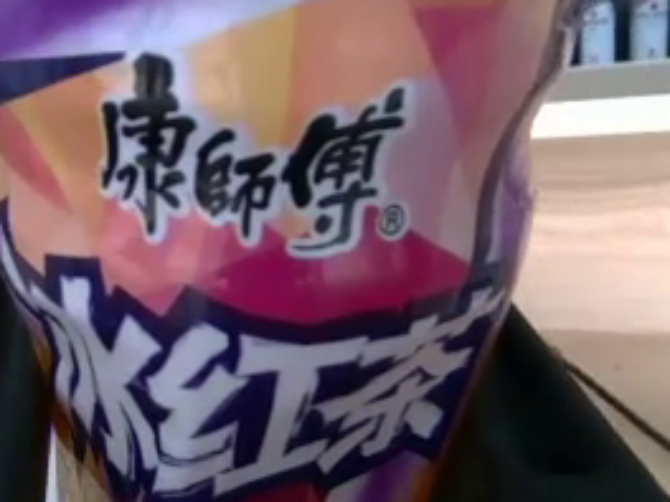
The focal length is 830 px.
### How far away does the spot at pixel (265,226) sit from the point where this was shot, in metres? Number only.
0.066

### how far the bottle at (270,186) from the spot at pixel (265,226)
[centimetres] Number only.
0.3

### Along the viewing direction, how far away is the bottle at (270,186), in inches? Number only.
2.5

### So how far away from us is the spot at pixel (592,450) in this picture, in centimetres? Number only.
8.8

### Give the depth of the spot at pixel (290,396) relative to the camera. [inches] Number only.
2.9

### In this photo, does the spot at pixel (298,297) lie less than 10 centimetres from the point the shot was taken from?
Yep

